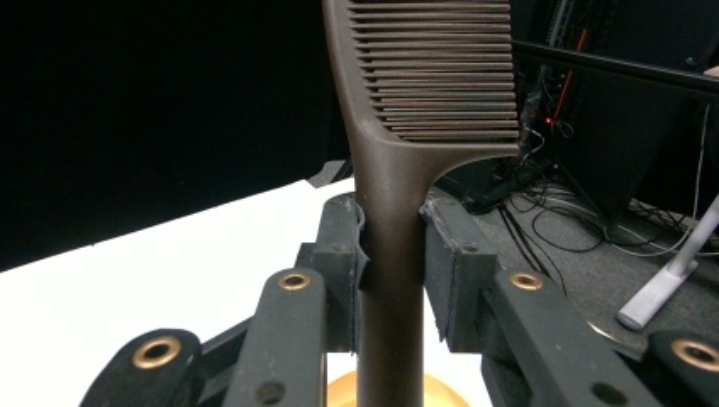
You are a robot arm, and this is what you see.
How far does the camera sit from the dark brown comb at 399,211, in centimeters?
approximately 9.4 centimeters

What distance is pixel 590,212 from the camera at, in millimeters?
approximately 1624 millimeters

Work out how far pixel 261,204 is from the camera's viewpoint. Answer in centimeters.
approximately 44.2 centimeters

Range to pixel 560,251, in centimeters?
approximately 140.7 centimeters

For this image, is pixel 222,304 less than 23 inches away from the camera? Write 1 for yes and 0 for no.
1

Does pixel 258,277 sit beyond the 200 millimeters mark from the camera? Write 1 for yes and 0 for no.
1

